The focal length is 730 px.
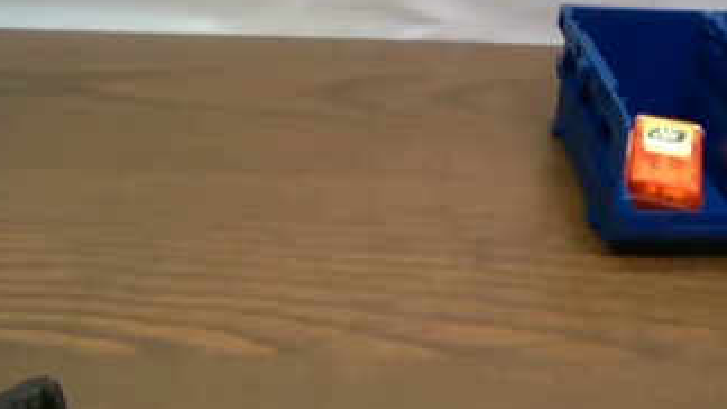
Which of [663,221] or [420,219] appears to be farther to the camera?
[420,219]

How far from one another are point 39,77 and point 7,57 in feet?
0.157

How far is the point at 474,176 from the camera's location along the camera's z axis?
44.6 cm

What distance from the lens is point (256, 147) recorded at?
0.472m

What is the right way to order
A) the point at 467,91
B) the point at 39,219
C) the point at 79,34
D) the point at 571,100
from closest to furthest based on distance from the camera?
1. the point at 39,219
2. the point at 571,100
3. the point at 467,91
4. the point at 79,34

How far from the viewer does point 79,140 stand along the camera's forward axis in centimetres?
47.8

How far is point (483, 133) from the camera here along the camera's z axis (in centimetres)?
48.7

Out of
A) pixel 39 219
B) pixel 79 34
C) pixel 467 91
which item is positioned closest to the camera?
pixel 39 219

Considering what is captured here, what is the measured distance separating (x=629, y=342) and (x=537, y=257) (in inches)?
2.68

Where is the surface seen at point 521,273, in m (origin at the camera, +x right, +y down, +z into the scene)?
(0.082, 0.035, 0.374)

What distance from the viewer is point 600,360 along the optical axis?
327 mm

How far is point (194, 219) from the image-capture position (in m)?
0.411

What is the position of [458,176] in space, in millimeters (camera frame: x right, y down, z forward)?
(59, -18, 446)

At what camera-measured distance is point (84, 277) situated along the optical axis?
373mm

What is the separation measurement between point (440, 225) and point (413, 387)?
114 mm

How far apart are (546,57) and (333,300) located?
0.329m

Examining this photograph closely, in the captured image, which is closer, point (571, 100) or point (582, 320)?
point (582, 320)

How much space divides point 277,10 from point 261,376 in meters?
0.369

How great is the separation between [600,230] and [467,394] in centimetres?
12.9

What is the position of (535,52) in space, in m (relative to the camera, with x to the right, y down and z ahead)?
(0.144, -0.127, 0.597)

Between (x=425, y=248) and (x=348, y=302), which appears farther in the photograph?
(x=425, y=248)

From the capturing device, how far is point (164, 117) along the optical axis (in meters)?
0.501

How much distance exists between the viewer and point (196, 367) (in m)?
0.325
